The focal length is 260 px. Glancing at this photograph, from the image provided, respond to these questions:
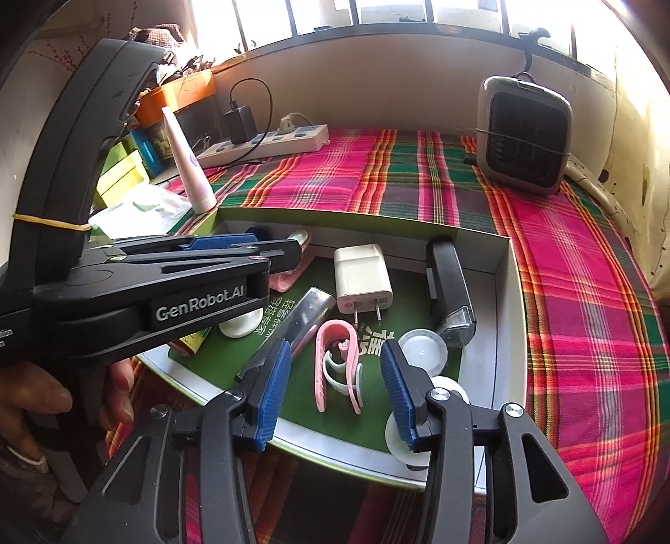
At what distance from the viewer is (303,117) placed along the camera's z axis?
41.8 cm

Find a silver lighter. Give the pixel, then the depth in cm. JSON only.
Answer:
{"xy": [301, 322], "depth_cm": 14.9}

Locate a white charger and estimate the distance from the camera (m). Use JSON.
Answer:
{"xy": [362, 278], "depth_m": 0.152}

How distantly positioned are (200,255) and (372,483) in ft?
0.42

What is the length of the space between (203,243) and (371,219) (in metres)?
0.11

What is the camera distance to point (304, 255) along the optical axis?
0.20m

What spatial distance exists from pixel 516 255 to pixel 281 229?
0.644 ft

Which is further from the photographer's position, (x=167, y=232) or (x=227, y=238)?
(x=167, y=232)

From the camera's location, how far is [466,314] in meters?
0.12

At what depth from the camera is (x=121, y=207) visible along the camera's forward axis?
25.7 centimetres

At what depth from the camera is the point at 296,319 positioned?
0.492 feet

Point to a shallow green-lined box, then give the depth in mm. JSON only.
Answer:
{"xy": [508, 293], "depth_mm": 129}

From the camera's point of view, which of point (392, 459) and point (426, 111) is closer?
point (392, 459)

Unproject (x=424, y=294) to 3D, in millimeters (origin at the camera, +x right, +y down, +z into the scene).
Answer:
(60, 9, 161)

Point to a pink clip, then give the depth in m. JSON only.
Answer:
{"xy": [321, 363], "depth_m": 0.125}

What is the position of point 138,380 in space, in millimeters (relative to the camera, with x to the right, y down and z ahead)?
(-150, 77, 146)

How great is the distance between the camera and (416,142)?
0.35 m

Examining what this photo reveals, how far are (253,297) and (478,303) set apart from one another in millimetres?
138

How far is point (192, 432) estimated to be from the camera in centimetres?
6.1

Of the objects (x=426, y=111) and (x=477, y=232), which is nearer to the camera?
(x=477, y=232)

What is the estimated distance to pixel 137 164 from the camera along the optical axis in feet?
1.42
